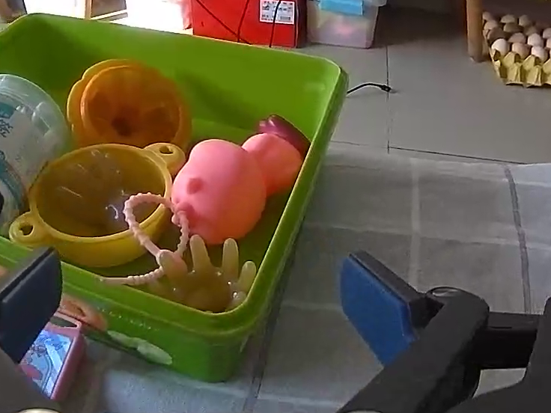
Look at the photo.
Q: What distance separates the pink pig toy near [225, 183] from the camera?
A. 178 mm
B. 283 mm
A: B
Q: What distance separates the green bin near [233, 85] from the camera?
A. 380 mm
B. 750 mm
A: A
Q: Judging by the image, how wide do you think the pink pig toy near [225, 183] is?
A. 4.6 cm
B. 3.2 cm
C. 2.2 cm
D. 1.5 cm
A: A
